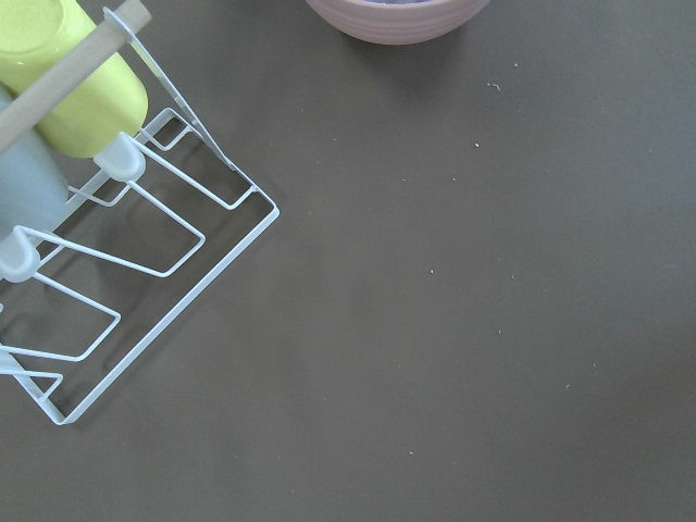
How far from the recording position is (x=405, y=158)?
1.338 ft

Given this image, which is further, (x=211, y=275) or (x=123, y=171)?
(x=211, y=275)

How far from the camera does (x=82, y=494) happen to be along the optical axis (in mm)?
367

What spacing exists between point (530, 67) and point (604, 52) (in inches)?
2.47

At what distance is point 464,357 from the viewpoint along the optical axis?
1.221 ft

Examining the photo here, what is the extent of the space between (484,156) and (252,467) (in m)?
0.29

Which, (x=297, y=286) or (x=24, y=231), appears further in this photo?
(x=297, y=286)

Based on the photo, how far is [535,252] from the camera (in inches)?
15.18

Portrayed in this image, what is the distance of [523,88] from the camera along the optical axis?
16.35 inches

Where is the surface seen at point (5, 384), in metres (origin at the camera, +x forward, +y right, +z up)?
(0.387, -0.263, -0.093)

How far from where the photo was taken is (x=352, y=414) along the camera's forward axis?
36.8 cm

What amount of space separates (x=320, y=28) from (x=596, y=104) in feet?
0.78

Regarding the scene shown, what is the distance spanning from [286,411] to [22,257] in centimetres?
20.4

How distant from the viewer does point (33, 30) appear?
26.7 cm

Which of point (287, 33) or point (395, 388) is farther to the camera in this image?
point (287, 33)

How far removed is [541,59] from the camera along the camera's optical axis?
0.42 m

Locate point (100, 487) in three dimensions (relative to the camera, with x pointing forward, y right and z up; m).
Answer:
(0.367, -0.180, -0.163)
